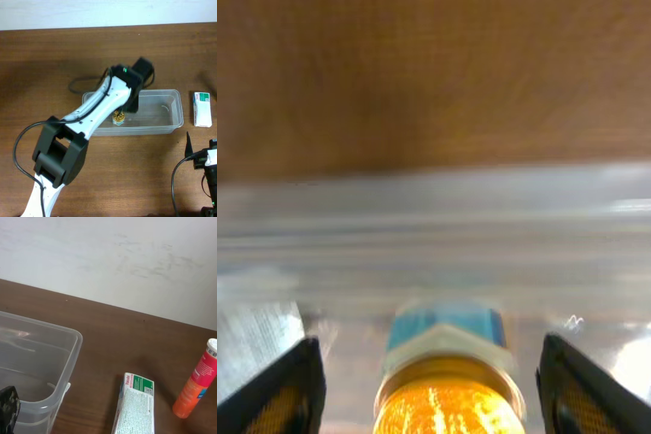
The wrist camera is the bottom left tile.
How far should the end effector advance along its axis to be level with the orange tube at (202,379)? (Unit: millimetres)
142 millimetres.
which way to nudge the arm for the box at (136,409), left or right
Right.
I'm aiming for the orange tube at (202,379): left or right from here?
Right.
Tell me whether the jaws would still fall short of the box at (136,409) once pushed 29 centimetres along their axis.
No.
